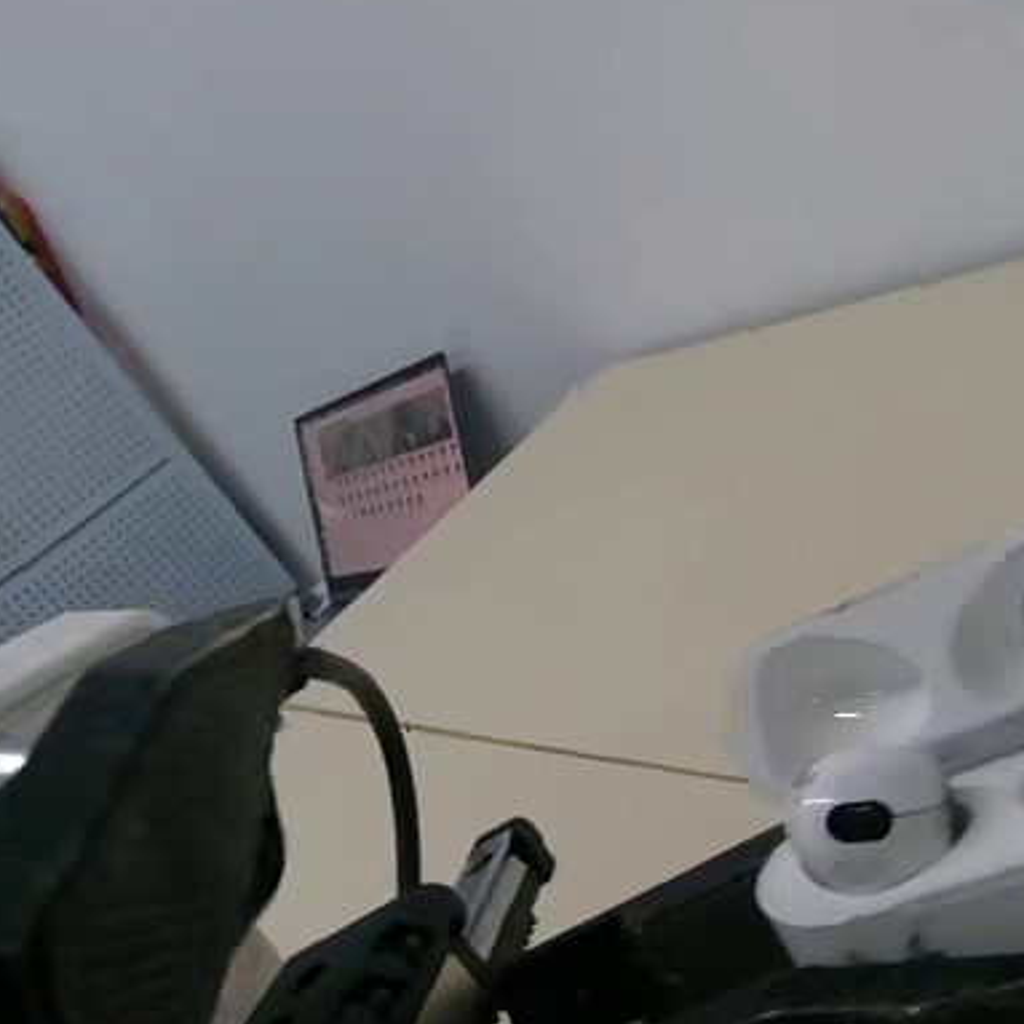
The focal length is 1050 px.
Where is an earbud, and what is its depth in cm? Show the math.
Pixel: (872, 811)
Opposite edges: (791, 839), (949, 800)
Apparent size = sqrt((949 - 791)^2 + (839 - 800)^2) = 163 px
Physical size ≈ 1.7 cm
Distance from the camera = focal length * physical size / apparent size = 1050 * 1.7 / 163 = 11.0 cm
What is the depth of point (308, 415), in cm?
113.6
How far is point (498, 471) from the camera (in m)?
0.803
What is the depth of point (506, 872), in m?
0.170
